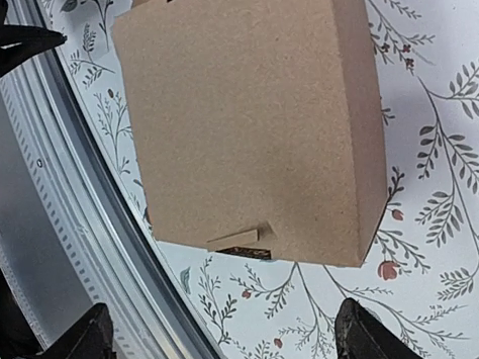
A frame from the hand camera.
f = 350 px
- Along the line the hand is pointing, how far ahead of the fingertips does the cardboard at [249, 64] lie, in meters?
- Approx. 0.054 meters.
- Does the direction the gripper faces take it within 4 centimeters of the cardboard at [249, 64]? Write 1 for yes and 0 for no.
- 0
